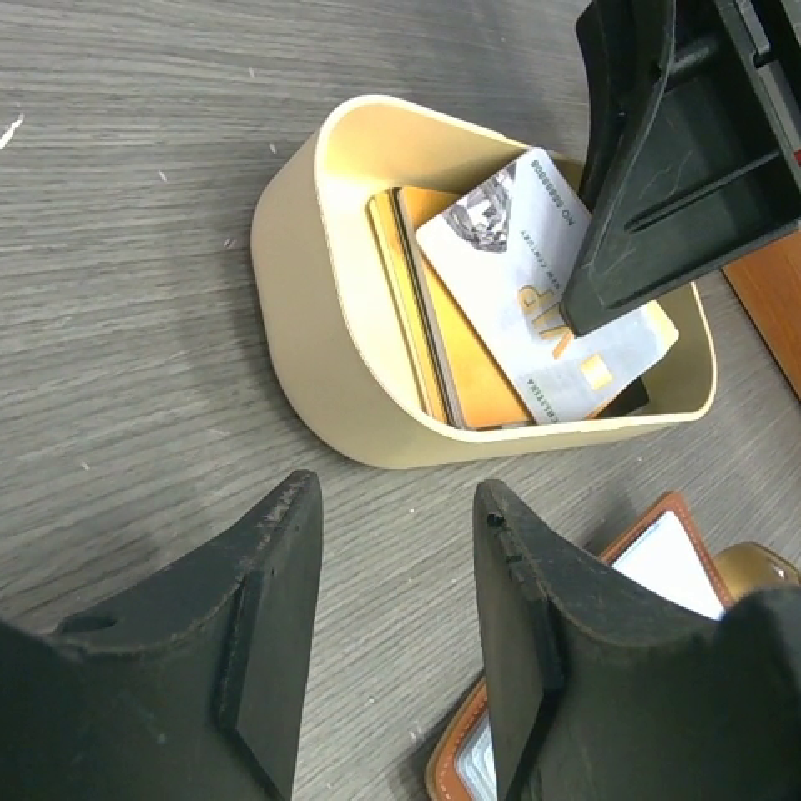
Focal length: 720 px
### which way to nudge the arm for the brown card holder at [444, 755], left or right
Right.

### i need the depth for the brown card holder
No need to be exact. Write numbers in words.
Nineteen centimetres.

